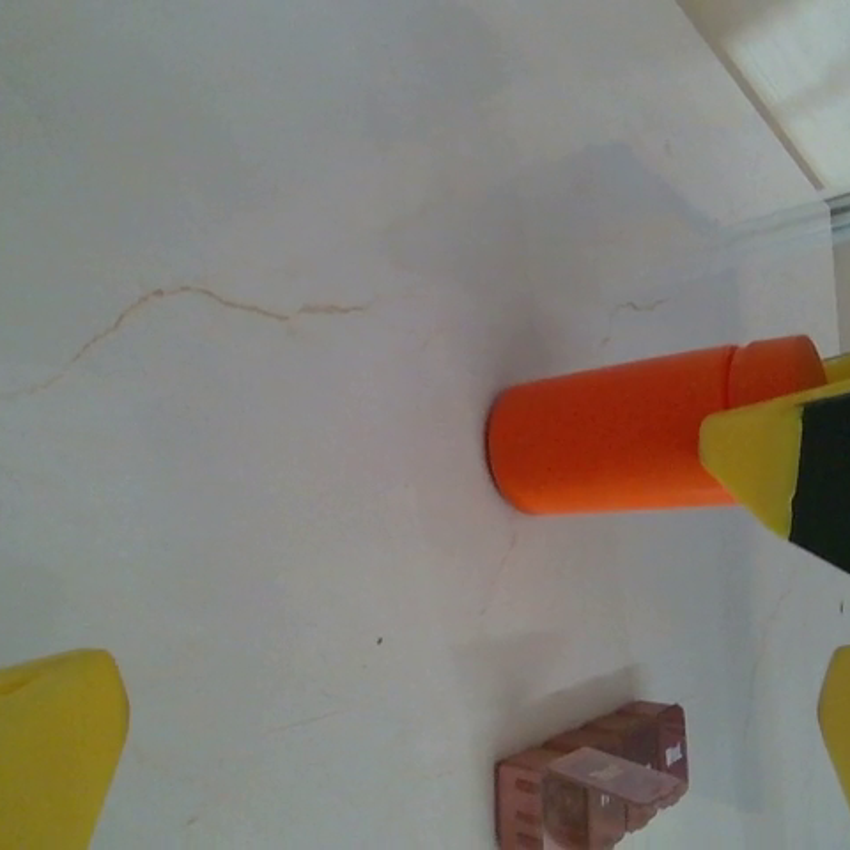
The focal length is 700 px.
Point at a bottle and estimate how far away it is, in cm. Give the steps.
Position in the image: (618, 429)
Edges: (648, 360), (670, 508)
Apparent span = sqrt((670 - 648)^2 + (508 - 360)^2) = 150 px
Physical span: about 4.9 cm
Distance = focal length * physical span / apparent span = 700 * 4.9 / 150 = 22.9 cm
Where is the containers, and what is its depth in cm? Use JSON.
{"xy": [594, 797], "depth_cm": 22.5}
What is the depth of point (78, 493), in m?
0.154
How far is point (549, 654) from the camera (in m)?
0.282
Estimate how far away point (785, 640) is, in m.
0.502
